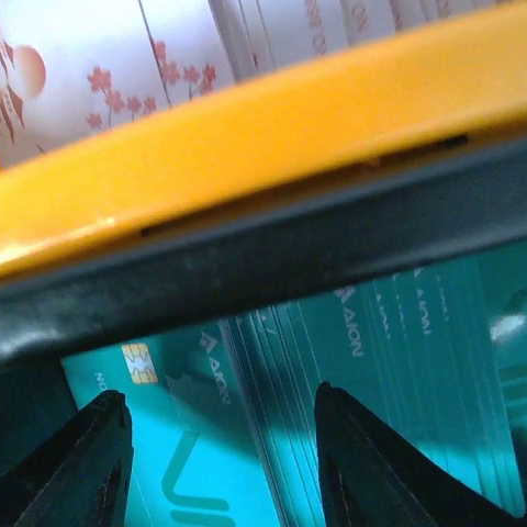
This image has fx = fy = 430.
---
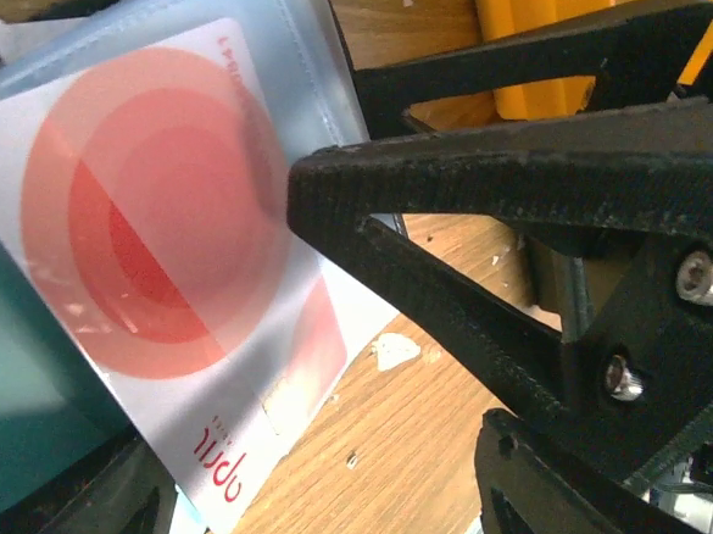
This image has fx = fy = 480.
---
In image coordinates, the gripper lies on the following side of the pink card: right.
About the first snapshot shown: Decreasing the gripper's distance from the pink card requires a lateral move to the left.
